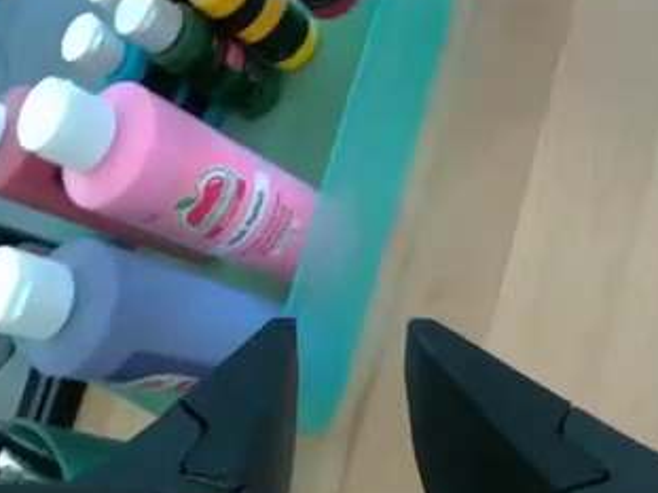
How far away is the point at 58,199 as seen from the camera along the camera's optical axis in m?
0.294

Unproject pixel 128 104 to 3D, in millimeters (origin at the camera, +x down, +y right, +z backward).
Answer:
(-51, -72, -240)

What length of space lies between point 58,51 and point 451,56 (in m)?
2.095

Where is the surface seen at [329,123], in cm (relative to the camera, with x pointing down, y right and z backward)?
(-6.6, -0.1, -36.9)

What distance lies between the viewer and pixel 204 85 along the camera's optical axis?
0.368 m

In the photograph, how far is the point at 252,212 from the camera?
28.0 cm

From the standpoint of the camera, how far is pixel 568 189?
29.1 centimetres

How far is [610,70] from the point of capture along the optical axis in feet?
0.966

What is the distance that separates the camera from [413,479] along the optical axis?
293 millimetres

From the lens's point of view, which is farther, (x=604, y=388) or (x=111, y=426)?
(x=111, y=426)

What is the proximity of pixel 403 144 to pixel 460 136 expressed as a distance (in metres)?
0.027

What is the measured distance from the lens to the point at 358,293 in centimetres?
31.6

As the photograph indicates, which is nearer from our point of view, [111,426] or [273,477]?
[273,477]

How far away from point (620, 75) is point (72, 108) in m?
0.220

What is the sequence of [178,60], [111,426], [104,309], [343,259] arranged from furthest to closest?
[111,426]
[178,60]
[343,259]
[104,309]

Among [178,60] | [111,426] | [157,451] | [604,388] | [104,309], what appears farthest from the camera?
[111,426]

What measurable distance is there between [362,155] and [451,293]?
7.2 cm

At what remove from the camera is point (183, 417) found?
0.232 ft

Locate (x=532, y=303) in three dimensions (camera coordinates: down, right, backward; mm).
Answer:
(23, 82, -287)

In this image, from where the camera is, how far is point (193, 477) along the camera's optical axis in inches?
2.32

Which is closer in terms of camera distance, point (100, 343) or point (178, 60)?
point (100, 343)

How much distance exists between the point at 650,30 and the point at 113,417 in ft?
1.126

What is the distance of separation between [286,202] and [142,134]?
0.264 ft
